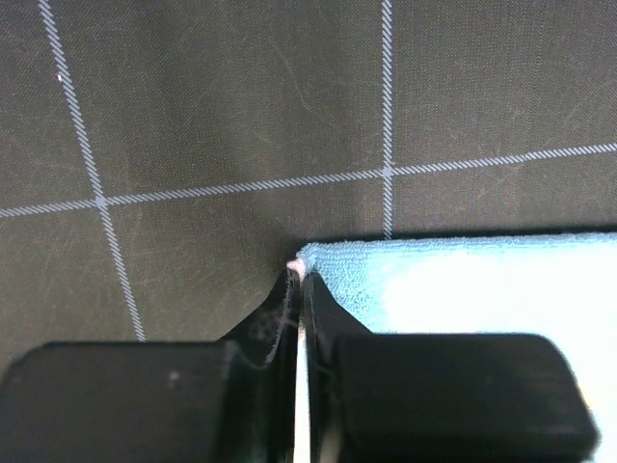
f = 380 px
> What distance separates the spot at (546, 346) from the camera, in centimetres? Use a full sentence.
From where the picture was taken, the spot at (546, 346) is about 3.4 cm away.
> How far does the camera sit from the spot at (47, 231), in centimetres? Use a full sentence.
The depth of the spot at (47, 231) is 13.6 cm.
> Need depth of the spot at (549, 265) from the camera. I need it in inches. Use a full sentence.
The spot at (549, 265) is at a depth of 6.2 in.
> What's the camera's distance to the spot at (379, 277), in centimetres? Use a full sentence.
Measured from the camera, the spot at (379, 277) is 15.4 cm away.
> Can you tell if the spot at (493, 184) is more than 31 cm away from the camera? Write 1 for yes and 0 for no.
0
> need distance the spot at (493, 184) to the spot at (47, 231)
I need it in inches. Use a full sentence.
The vector from the spot at (493, 184) to the spot at (47, 231) has a length of 6.6 in.
